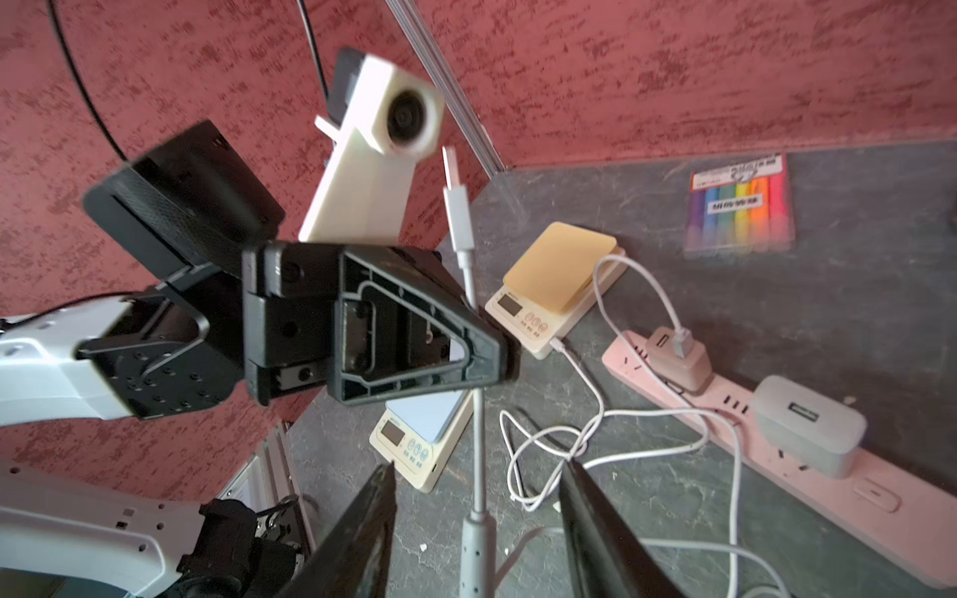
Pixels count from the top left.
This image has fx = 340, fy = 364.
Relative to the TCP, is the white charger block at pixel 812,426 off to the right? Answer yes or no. Yes
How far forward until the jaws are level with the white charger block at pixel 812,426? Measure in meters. The white charger block at pixel 812,426: 0.079m.
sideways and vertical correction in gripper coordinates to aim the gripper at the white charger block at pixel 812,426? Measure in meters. You'd move 0.194m right and 0.062m down.
